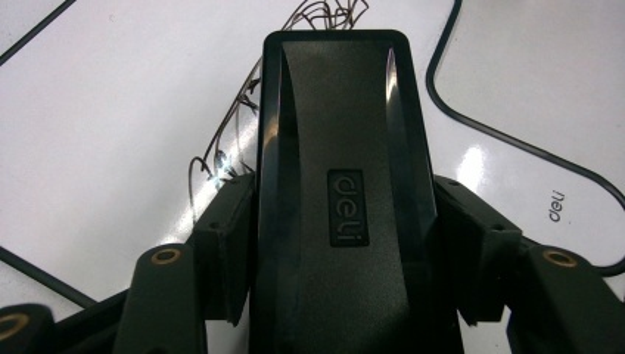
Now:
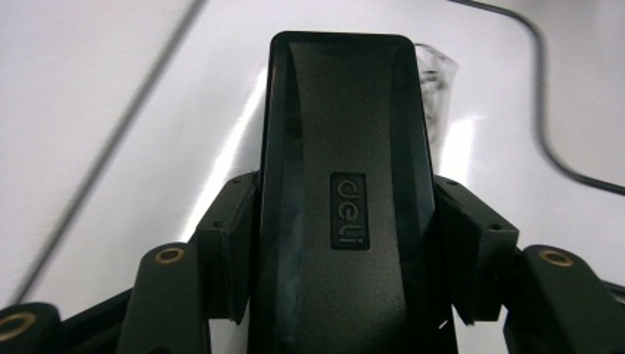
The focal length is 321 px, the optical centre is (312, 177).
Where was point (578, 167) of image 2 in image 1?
[461, 110]
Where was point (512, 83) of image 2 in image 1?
[422, 31]
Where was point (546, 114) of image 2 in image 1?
[447, 62]
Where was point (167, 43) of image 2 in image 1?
out of view
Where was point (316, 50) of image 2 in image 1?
moved
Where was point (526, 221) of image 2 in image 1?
hidden
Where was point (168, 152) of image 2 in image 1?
[92, 38]
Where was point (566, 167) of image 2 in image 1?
[447, 106]
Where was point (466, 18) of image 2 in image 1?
out of view
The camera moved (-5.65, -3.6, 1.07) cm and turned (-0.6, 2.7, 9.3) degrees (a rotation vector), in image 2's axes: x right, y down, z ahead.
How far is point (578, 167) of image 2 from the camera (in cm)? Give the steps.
Same point in image 1: (461, 110)
Lens distortion: small
With the camera's turn undone = (461, 110) rotated by (0.6, -2.7, -9.3) degrees = (431, 86)
Shift in x = 431 - 578 = -147 px
Pixels from centre = 431 - 312 = 119 px
Depth = (focal length * move right - pixels from centre * move ahead) / shift = (321 * (-5.65) - 119 * 1.07) / (-147) = (-1813.65 - 127.33) / (-147) = -1940.98 / (-147) = 13.2 cm
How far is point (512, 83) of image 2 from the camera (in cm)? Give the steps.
Same point in image 1: (422, 31)
Lens distortion: small
With the camera's turn undone = (422, 31) rotated by (0.6, -2.7, -9.3) degrees = (381, 14)
Shift in x = 381 - 512 = -131 px
Pixels from centre = 381 - 312 = 69 px
Depth = (focal length * move right - pixels from centre * move ahead) / shift = (321 * (-5.65) - 69 * 1.07) / (-131) = (-1813.65 - 73.83) / (-131) = -1887.48 / (-131) = 14.4 cm
